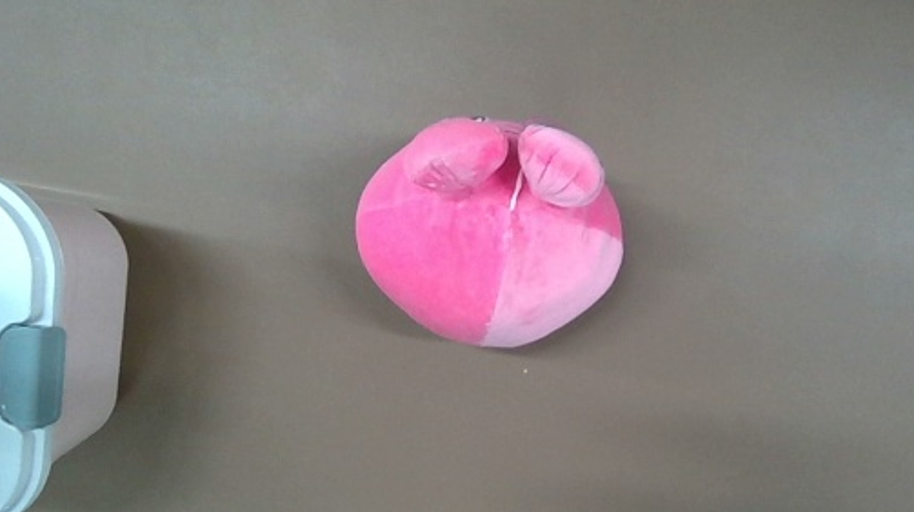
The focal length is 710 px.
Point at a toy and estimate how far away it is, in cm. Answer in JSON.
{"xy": [489, 244], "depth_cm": 43.6}
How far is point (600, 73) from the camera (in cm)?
55.3
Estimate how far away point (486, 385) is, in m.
0.588
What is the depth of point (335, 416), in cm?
59.2
